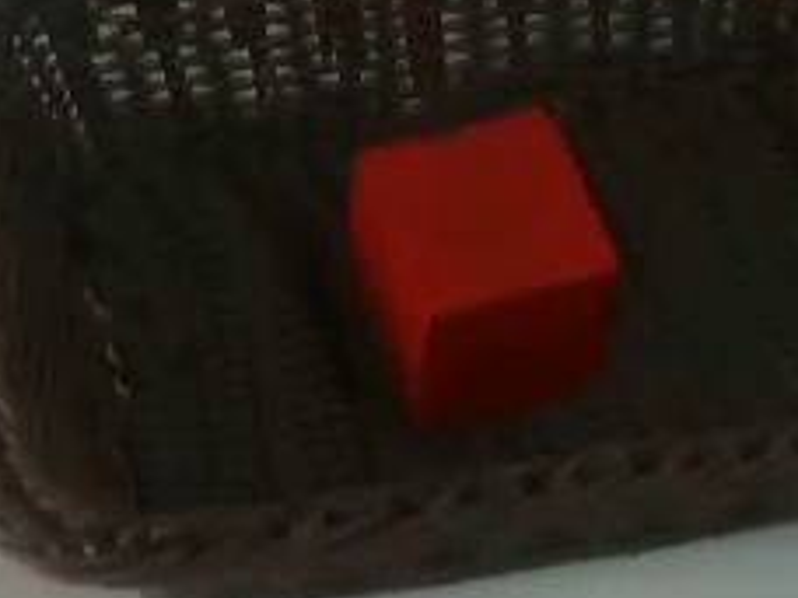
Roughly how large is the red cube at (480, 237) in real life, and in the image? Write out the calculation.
True size ≈ 6.8 cm
Edges: (455, 133), (521, 409)
Size in the image = √((521 - 455)² + (409 - 133)²) = 284 px
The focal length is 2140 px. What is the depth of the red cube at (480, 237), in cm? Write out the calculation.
Distance = focal length × true size / size in the image = 2140 × 6.8 / 284 = 51.2 cm
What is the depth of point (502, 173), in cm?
49.7
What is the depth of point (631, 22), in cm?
58.0
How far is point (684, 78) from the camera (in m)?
0.594
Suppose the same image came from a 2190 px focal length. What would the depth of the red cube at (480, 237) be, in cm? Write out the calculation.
Distance = focal length × true size / size in the image = 2190 × 6.8 / 284 = 52.4 cm
